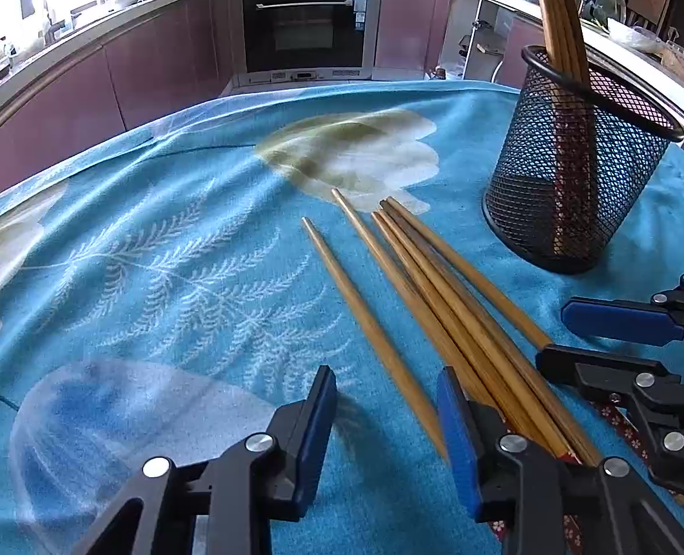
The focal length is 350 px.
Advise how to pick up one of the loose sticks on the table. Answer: Close the jaws gently around the middle of a single stick, keeping clear of its neighbours.
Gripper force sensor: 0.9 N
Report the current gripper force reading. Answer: The gripper force reading is 0.9 N.
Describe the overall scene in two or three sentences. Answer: Several wooden chopsticks lie on a table covered with a blue patterned cloth, next to a black mesh holder with more chopsticks standing in it. Black gripper jaws with blue pads reach in from the bottom and right edges. Behind the table is a kitchen with purplish cabinets and a built-in oven.
Distance from camera to the oven at [305, 22] minus distance to the spot at pixel [180, 348]: what is it? In millimetres, please. Answer: 1611
how far away is the blue cloth at [153, 262] from the camera in this shot
In millimetres, please. Answer: 164
